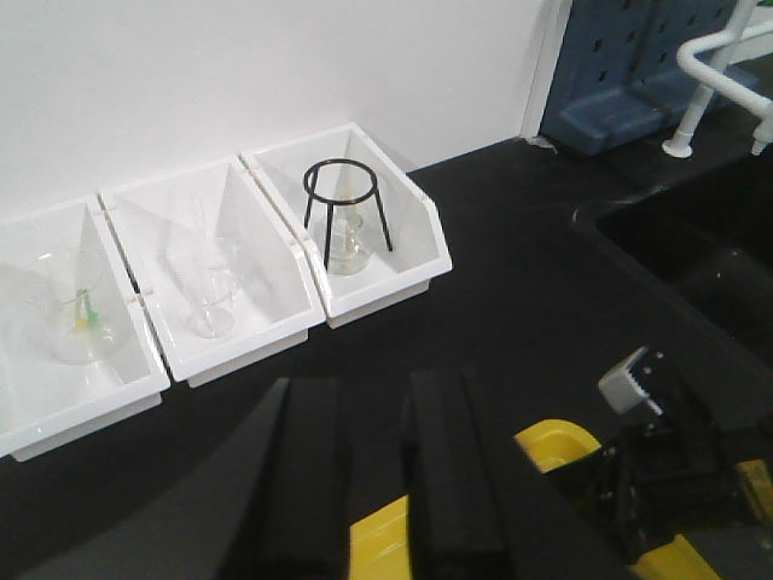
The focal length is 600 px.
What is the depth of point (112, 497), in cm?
52.4
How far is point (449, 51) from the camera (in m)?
0.771
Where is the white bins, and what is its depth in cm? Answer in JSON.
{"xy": [228, 260], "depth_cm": 71.9}
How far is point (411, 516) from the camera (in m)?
0.091
